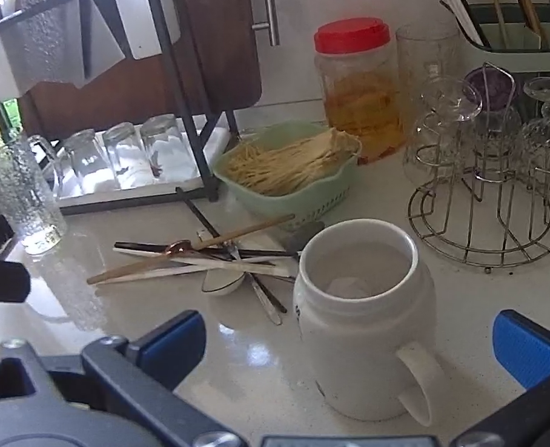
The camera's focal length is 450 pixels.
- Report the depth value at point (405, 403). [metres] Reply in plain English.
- Roughly 0.253 m from the viewpoint.
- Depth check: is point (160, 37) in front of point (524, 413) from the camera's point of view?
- no
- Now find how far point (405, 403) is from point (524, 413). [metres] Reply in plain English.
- roughly 0.215 m
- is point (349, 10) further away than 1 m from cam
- no
